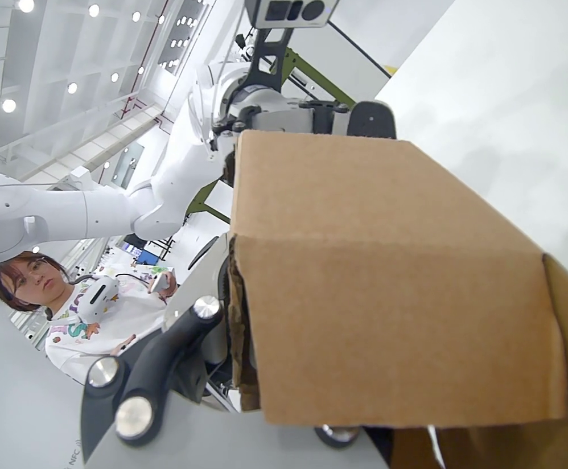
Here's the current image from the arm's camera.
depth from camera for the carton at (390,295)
approximately 6.4cm
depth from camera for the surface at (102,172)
approximately 473.7cm
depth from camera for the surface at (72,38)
approximately 364.3cm
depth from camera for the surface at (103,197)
approximately 44.9cm
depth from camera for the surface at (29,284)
approximately 68.0cm
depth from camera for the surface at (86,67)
approximately 413.7cm
